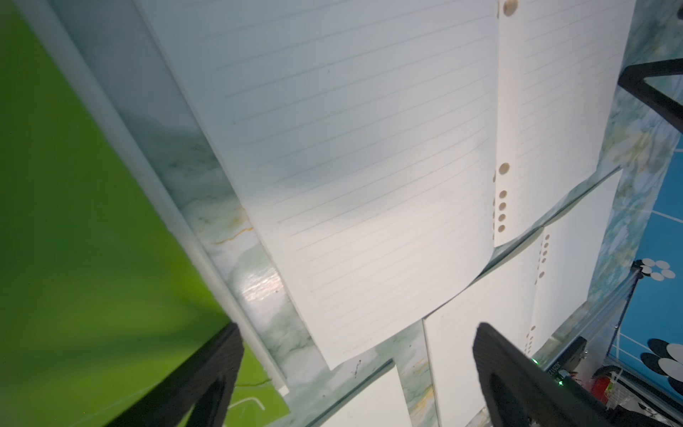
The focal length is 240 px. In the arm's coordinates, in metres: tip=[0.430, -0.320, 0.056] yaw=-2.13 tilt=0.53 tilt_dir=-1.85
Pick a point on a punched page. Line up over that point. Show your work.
Punched page: at (563, 40)
Going straight down, the gripper lands at: (318, 284)
Gap right in the image ≈ 0.169 m
Gap up in the image ≈ 0.120 m
Image right, in the arm's axes = (cos(yaw), sin(yaw)) = (cos(-2.13), sin(-2.13)) = (-0.531, -0.848)
Image up, in the arm's axes = (-sin(yaw), cos(yaw)) = (0.848, -0.531)
Move = gap right · image right + gap up · image up = 0.169 · (-0.531, -0.848) + 0.120 · (0.848, -0.531) = (0.012, -0.207) m
Target = tip + move = (0.430, -0.320) + (0.012, -0.207) = (0.442, -0.527) m
Distance to move = √(0.012² + (-0.207)²) = 0.207 m
Lined up already (within 0.02 m)? 0.207 ≥ 0.02, so no
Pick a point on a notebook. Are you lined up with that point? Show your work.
Notebook: at (399, 135)
Going straight down, the gripper lands at: (318, 284)
Gap right in the image ≈ 0.044 m
Gap up in the image ≈ 0.069 m
Image right, in the arm's axes = (cos(yaw), sin(yaw)) = (cos(-2.13), sin(-2.13)) = (-0.531, -0.848)
Image up, in the arm's axes = (-sin(yaw), cos(yaw)) = (0.848, -0.531)
Move = gap right · image right + gap up · image up = 0.044 · (-0.531, -0.848) + 0.069 · (0.848, -0.531) = (0.035, -0.074) m
Target = tip + move = (0.430, -0.320) + (0.035, -0.074) = (0.465, -0.394) m
Distance to move = √(0.035² + (-0.074)²) = 0.082 m
Lined up (within 0.02 m)? 0.082 ≥ 0.02, so no
